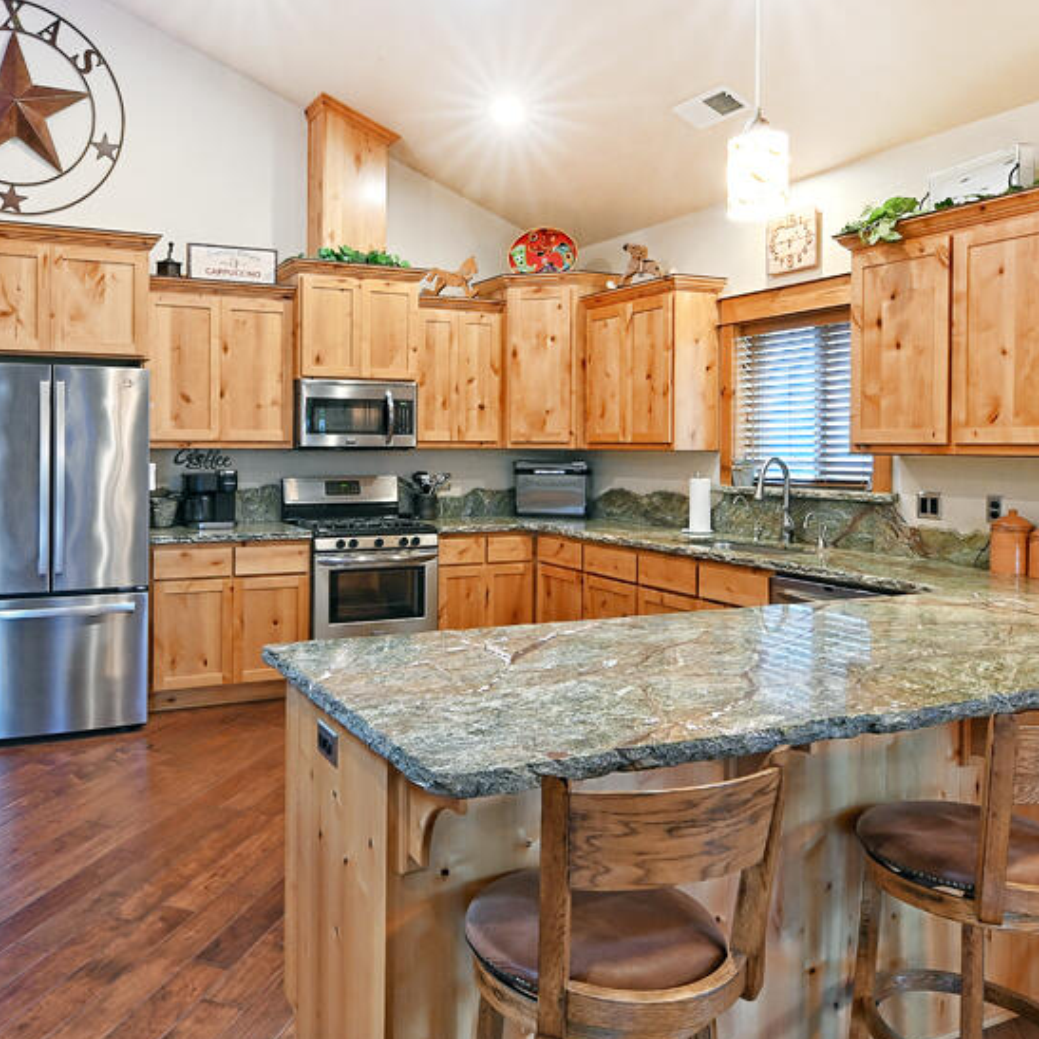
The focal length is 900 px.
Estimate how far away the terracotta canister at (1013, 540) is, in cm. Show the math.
Edges: (1013, 509), (1005, 577)
Physical span ≈ 25.6 cm
Apparent span = √((1013 − 1005)² + (577 − 509)²) = 68 px
Depth = focal length × physical span / apparent span = 900 × 25.6 / 68 = 338.8 cm
